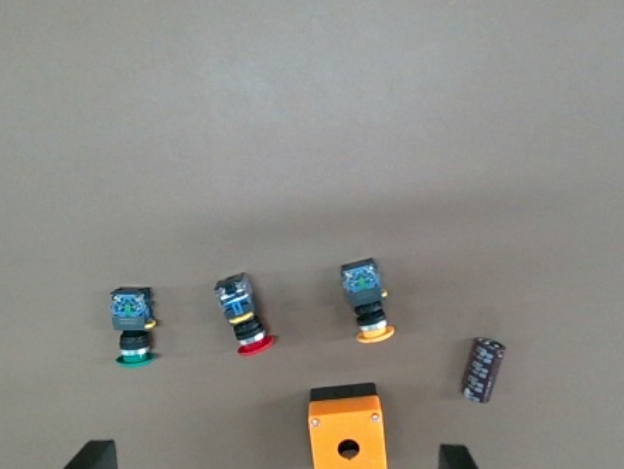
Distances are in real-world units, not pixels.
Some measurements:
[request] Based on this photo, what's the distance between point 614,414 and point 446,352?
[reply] 20.2 centimetres
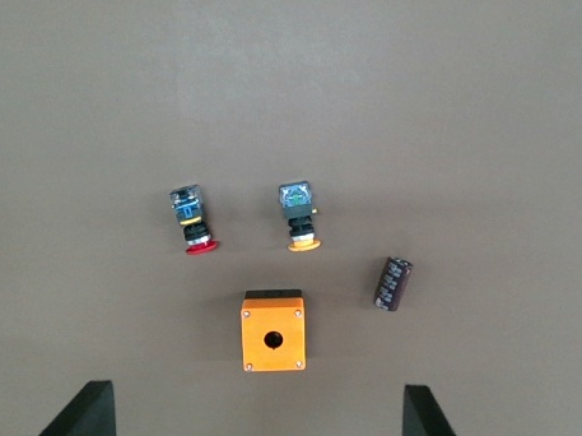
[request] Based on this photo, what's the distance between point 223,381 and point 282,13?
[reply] 45.9 centimetres
